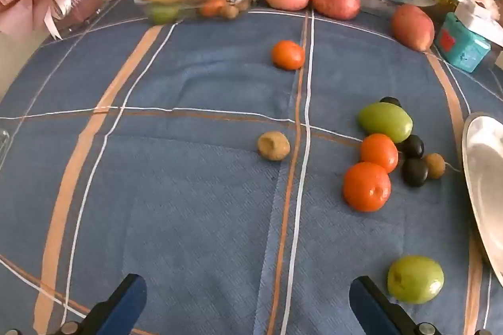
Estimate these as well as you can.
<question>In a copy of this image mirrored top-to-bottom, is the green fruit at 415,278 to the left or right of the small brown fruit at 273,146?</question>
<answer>right</answer>
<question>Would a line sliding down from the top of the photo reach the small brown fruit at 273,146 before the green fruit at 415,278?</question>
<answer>yes</answer>
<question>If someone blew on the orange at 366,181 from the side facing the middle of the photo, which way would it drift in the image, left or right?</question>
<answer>right</answer>
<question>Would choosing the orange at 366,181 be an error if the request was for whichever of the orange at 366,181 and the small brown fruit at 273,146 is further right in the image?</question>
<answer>no</answer>
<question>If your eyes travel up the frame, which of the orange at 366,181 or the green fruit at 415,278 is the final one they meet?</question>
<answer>the orange</answer>
